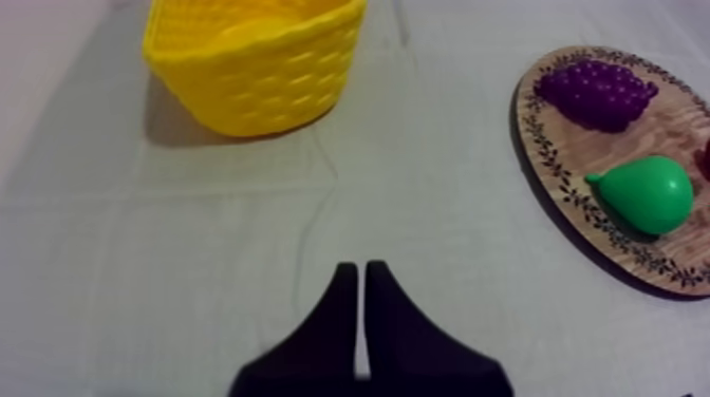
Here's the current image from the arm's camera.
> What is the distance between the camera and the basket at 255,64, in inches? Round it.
It's roughly 11 in from the lens.
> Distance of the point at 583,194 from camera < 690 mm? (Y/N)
Y
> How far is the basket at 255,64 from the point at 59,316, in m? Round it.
Straight line: 0.27 m.
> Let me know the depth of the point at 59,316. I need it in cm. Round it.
I'd estimate 27 cm.
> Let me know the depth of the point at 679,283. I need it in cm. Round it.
It's 26 cm away.
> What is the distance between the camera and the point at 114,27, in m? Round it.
I'd say 0.52 m.
